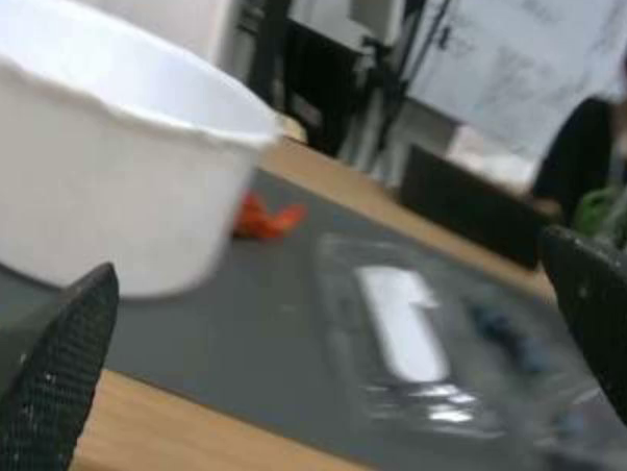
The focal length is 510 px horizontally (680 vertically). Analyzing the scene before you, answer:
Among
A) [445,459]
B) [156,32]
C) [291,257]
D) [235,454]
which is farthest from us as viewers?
[156,32]

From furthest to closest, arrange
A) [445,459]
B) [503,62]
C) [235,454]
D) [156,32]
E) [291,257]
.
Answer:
[503,62], [156,32], [291,257], [445,459], [235,454]

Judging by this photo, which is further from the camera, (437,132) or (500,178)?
(437,132)

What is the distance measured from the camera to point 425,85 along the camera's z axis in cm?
269.9

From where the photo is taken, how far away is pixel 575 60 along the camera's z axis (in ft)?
8.878

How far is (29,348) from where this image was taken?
0.264 ft

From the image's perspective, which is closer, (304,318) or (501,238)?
(304,318)

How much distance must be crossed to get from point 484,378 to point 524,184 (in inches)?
17.27

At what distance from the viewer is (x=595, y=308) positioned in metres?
0.103

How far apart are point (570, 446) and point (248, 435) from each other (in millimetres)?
263

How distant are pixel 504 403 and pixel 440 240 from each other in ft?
1.119

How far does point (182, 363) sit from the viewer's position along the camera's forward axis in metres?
0.272

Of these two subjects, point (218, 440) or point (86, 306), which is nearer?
point (86, 306)

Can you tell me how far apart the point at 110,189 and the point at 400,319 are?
0.206 metres

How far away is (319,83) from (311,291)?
2.397 m

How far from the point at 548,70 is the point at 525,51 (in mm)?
152

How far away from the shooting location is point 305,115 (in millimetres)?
2744

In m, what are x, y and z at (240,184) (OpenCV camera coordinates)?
(-0.047, -0.024, 0.321)

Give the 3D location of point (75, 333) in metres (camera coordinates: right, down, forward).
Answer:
(-0.045, 0.014, 0.095)

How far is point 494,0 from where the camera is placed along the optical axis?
259.4 centimetres

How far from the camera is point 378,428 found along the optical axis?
0.302 metres

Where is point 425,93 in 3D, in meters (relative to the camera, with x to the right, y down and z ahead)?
(0.588, -0.563, 2.710)

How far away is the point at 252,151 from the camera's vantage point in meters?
0.307
